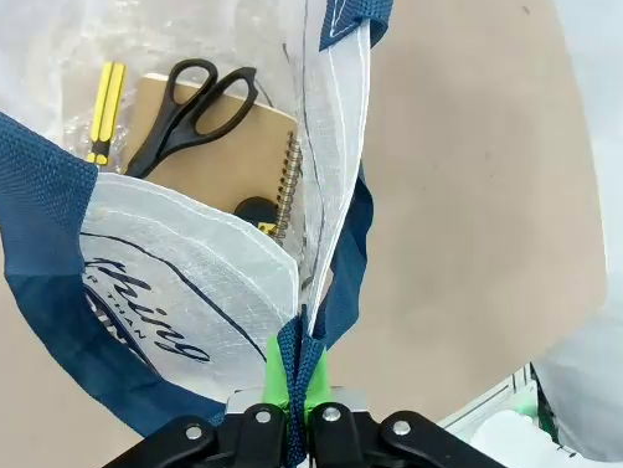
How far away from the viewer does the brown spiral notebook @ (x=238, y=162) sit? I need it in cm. 37.0 centimeters
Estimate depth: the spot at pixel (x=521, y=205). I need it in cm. 51.2 centimeters
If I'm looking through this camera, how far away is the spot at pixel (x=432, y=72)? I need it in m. 0.451 meters
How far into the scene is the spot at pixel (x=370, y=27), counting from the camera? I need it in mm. 120 millimeters
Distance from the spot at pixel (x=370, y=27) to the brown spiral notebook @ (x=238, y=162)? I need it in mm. 262 millimeters
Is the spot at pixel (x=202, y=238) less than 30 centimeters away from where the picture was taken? yes
